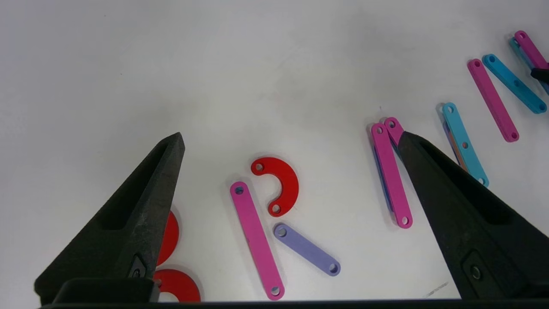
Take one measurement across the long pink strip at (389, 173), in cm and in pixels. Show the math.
Actual span: about 13.0 cm
Opposite edges: (376, 123), (405, 228)
Apparent span = sqrt((405 - 376)^2 + (228 - 123)^2) = 109 px
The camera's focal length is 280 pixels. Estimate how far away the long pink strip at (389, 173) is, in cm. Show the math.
Depth = focal length * actual span / apparent span = 280 * 13.0 / 109 = 33.4 cm
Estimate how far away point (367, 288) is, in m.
0.316
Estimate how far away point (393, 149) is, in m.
0.348
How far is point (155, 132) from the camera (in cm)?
30.6
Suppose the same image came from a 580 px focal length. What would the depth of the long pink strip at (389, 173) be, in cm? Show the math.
Depth = focal length * actual span / apparent span = 580 * 13.0 / 109 = 69.2 cm
